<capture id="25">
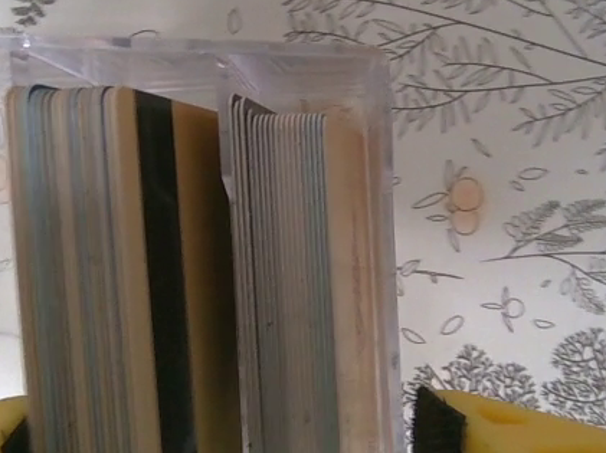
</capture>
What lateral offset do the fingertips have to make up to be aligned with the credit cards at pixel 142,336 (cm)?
Left by 1.3cm
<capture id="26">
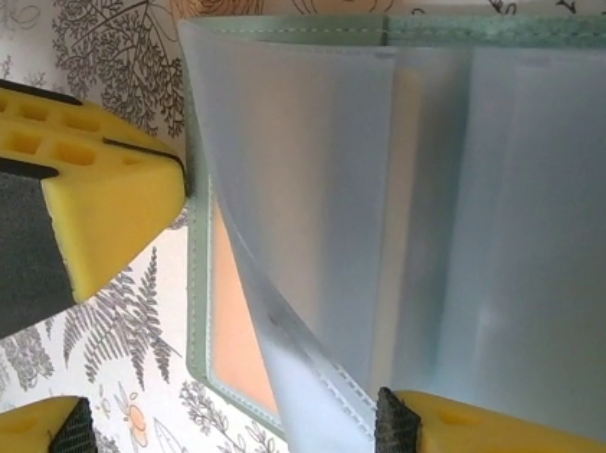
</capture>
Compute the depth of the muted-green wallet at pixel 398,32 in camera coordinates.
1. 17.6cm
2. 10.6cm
2. 10.6cm
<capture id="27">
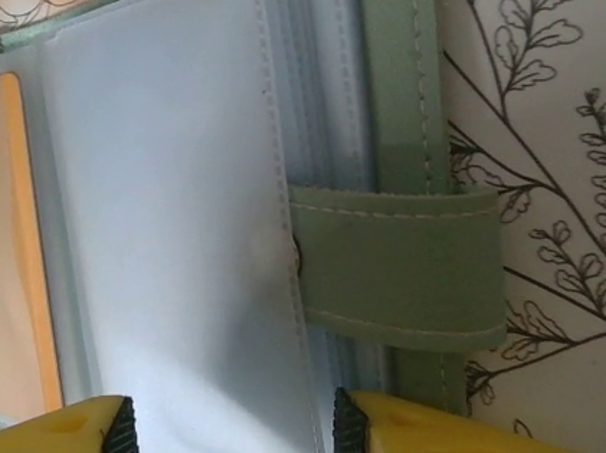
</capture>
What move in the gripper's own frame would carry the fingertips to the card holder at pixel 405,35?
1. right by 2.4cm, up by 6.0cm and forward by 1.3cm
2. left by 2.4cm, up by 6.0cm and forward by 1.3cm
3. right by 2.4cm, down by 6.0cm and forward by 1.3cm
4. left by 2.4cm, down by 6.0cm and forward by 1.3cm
1. right by 2.4cm, up by 6.0cm and forward by 1.3cm
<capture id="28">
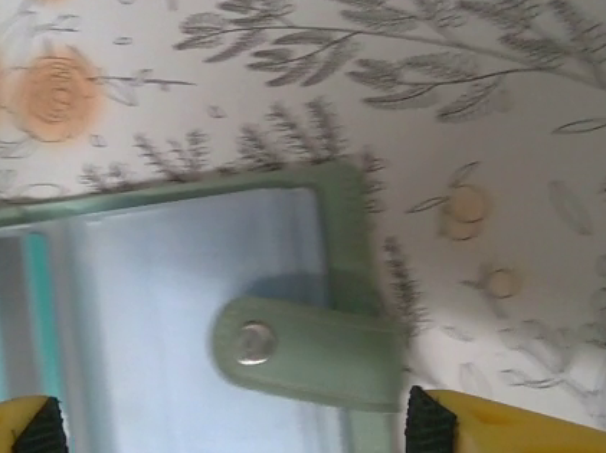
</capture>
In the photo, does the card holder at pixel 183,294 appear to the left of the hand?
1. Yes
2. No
1. Yes
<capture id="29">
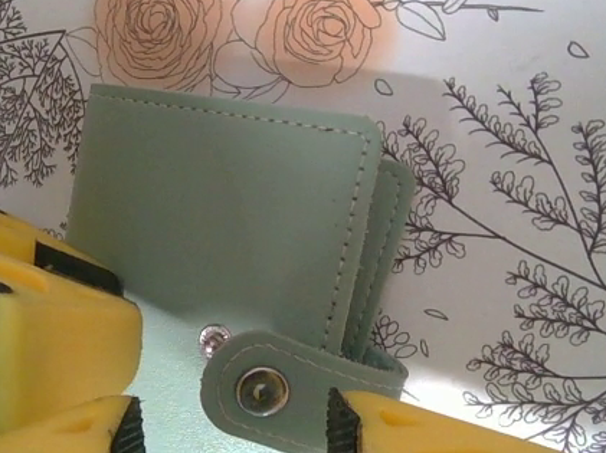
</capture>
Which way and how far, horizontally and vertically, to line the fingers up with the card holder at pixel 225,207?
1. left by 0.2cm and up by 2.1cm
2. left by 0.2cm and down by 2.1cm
1. left by 0.2cm and up by 2.1cm
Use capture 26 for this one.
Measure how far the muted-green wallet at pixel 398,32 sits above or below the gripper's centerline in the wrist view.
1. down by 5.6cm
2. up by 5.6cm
2. up by 5.6cm
